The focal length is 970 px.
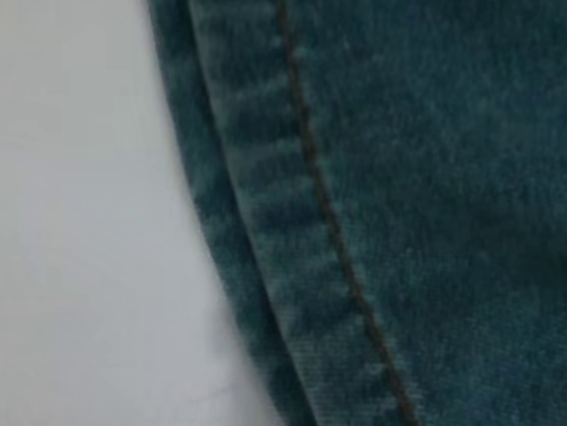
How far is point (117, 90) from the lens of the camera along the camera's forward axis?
0.571 ft

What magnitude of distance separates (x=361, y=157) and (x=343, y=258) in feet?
0.06

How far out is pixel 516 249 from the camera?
176mm

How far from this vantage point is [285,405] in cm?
17.9

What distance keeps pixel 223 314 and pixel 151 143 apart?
1.33 inches

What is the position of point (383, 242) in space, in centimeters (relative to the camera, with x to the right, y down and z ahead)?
(1.8, 0.5, 17.7)

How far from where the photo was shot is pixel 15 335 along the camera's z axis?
176 millimetres

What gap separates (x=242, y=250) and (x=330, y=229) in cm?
1.6

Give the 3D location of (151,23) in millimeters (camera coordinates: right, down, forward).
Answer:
(-24, -34, 174)

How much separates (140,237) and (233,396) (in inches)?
1.31

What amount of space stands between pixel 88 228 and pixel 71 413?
34 millimetres

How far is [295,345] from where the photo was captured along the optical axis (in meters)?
0.18

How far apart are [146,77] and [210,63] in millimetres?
12

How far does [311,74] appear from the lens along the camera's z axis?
172 mm

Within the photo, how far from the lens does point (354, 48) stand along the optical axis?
0.17 metres

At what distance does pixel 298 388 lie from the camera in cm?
18.0

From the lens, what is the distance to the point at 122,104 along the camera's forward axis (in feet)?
0.57

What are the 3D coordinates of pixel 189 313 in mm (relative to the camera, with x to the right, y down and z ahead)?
(-17, 18, 177)
